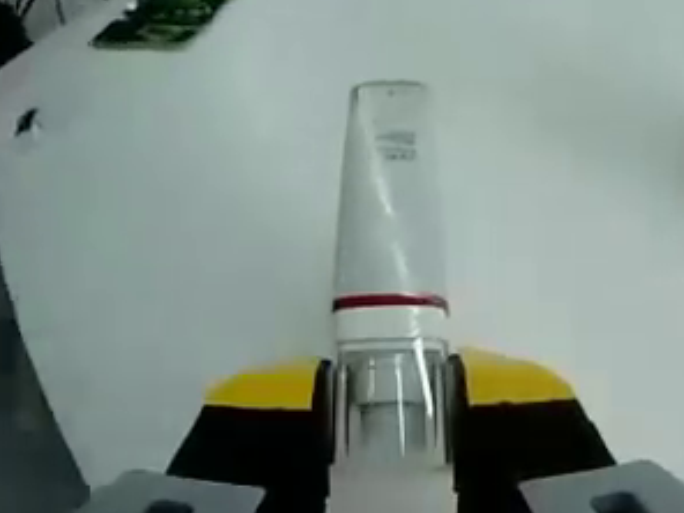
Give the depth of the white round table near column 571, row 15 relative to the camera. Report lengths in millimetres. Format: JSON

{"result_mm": 274}

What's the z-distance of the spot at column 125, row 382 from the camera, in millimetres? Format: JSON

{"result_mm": 186}

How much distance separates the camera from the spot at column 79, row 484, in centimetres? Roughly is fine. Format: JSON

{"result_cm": 17}

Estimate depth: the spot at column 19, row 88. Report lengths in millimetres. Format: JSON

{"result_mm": 337}

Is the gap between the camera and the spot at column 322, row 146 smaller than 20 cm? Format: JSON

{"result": false}

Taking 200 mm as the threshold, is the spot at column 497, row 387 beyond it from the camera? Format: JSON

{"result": false}

